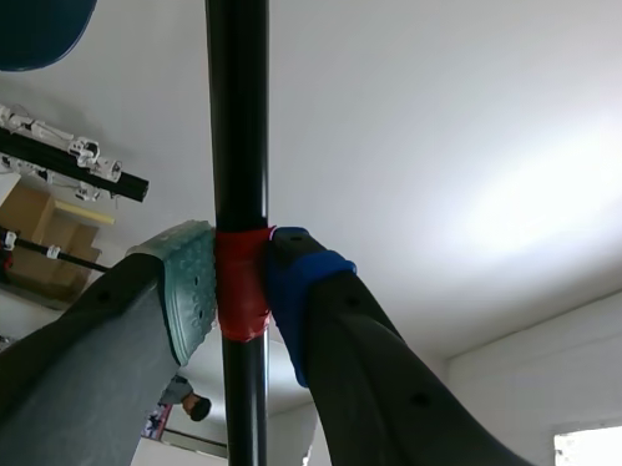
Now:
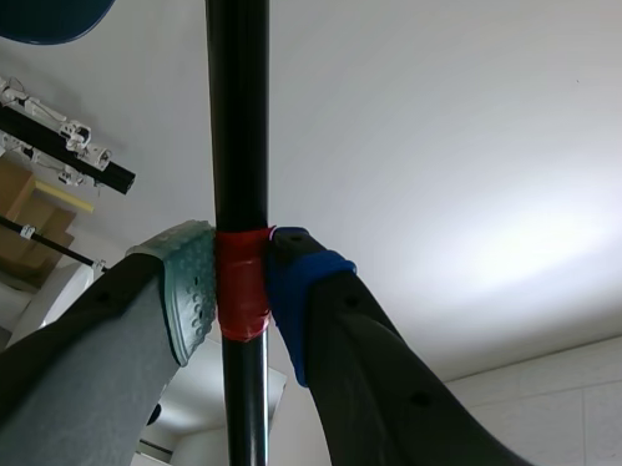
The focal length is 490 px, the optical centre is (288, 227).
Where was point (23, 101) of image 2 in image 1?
[29, 125]
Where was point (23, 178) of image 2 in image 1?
[42, 200]
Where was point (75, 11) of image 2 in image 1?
[55, 30]
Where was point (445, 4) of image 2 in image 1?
out of view
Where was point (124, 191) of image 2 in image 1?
[140, 199]
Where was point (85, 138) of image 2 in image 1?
[94, 153]
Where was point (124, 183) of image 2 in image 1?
[138, 191]
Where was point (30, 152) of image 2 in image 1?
[44, 174]
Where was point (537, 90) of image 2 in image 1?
[540, 35]
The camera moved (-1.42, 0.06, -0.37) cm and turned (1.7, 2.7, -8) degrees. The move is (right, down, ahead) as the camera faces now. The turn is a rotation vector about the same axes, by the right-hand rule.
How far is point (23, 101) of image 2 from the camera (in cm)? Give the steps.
In image 1: (29, 125)
Lens distortion: small
Without the rotation = (29, 125) rotated by (-1.7, -2.7, 8) degrees = (17, 100)
Parallax in x = 17 − 23 = -6 px, too small to triangulate
Depth ≈ 161.2 cm
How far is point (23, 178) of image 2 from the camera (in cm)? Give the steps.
In image 1: (42, 200)
Lens distortion: small
Without the rotation = (42, 200) rotated by (-1.7, -2.7, 8) degrees = (18, 178)
Parallax in x = 18 − 23 = -5 px, too small to triangulate
Depth ≈ 209.9 cm
